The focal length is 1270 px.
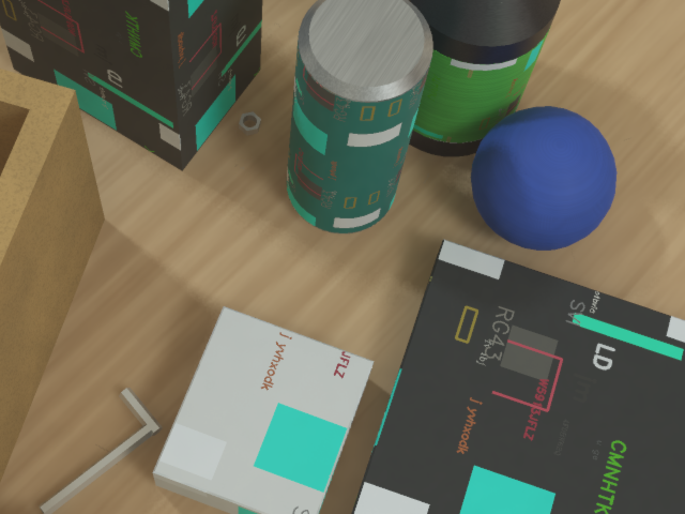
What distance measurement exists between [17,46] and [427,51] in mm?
215

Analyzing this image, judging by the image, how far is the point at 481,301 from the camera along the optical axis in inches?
22.63

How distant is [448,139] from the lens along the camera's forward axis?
1.998 ft

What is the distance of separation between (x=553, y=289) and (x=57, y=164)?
23.1cm

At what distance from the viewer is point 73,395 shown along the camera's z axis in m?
0.565

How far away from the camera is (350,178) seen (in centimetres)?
54.6

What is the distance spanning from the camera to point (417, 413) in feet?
1.811

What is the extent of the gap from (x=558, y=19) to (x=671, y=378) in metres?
0.205

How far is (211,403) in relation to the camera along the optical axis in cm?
54.1

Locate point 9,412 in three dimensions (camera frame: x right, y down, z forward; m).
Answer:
(-0.139, 0.065, 0.529)

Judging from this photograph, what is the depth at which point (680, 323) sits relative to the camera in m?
0.578

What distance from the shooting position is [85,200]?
1.811 feet

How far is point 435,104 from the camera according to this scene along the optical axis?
583mm

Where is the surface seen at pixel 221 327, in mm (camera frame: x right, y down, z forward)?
(-53, 31, 555)

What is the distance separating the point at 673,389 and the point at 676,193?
0.365 feet

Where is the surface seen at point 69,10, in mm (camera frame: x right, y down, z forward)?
(-115, -104, 534)

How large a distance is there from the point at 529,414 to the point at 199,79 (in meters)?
0.207
